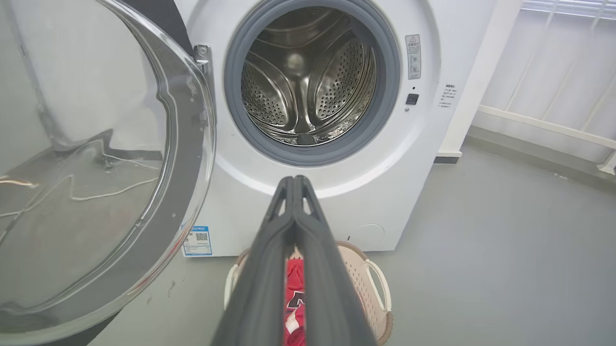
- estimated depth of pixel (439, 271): 721 millimetres
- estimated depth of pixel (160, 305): 559 millimetres
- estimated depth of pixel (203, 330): 528 millimetres
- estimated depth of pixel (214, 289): 608 millimetres
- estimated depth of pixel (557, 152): 1508 millimetres
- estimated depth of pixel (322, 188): 583 millimetres
